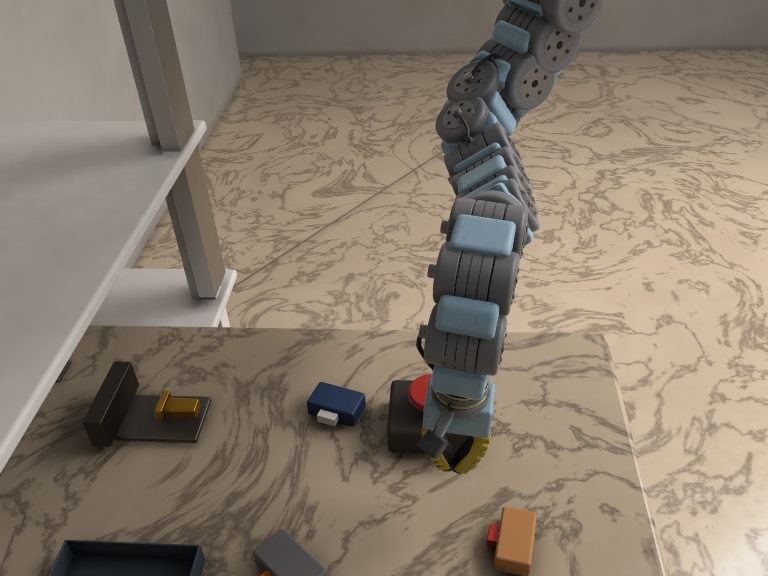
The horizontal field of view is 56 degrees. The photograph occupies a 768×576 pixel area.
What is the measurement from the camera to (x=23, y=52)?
2.076 m

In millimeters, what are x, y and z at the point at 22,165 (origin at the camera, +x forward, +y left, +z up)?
(1415, 712, 241)

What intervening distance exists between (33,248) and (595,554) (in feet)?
3.193

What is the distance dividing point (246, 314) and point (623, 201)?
5.415 feet

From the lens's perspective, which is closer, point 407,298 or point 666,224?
point 407,298

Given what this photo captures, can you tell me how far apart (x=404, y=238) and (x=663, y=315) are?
1.020 meters

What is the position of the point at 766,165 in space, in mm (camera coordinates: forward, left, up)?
(3243, -1725, 553)

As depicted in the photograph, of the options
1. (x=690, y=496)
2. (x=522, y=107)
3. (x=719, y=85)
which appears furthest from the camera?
(x=719, y=85)

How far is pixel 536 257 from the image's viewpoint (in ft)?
9.052

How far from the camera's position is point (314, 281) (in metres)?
2.696

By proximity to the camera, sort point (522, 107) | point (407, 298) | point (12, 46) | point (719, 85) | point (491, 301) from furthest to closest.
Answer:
point (719, 85)
point (407, 298)
point (12, 46)
point (522, 107)
point (491, 301)

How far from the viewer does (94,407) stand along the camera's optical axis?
42.14 inches

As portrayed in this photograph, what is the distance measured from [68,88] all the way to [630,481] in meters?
2.109

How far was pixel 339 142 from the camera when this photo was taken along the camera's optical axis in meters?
3.597

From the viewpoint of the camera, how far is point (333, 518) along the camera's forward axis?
3.209 feet

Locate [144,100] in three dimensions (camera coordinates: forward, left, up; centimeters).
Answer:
(140.0, 46.6, 36.5)

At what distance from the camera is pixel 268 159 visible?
3.484 m

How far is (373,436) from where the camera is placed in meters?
1.089

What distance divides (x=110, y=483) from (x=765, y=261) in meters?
2.478

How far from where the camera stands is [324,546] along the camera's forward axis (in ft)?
3.100

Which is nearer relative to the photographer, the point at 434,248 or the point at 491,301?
the point at 491,301

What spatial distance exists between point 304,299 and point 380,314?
0.294m

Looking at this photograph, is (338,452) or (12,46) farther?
(12,46)
